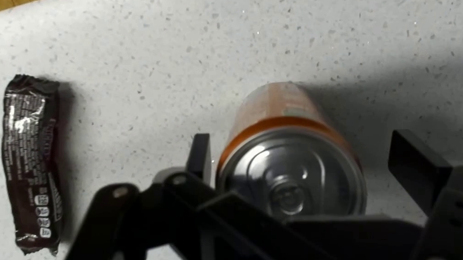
Q: Estimate the physical length of the bar from the picture. Give it in cm. A rough figure will do. Return JSON.
A: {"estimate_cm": 12}
Q: Find the depth of the bar. Give it in cm. A rough figure will do. Return JSON.
A: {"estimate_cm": 21}
